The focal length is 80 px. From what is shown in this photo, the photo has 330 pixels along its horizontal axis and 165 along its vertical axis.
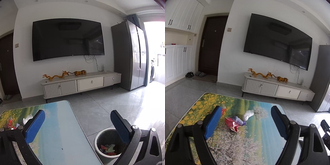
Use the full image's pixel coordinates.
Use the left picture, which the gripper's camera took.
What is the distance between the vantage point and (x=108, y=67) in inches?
78.72

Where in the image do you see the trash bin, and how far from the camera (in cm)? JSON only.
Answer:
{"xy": [98, 137], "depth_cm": 42.8}

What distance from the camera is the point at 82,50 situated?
156.4 centimetres

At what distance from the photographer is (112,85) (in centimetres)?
192.0

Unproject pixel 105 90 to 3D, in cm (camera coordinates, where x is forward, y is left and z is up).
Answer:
(181.3, -54.6, -17.8)

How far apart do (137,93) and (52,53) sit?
204.2cm

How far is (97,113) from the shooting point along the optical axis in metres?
1.049

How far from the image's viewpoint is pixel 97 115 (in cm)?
100.1

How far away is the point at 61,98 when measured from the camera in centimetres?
153.1

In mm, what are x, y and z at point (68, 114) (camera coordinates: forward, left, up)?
(394, 78, -174)

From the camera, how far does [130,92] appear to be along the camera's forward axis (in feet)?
5.386

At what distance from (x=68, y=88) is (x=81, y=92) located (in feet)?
1.353

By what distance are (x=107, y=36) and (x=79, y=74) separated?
1.322m

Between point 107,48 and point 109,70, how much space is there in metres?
0.583

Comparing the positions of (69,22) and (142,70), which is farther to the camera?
(142,70)

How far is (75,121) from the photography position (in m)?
0.342

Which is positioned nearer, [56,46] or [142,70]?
[56,46]
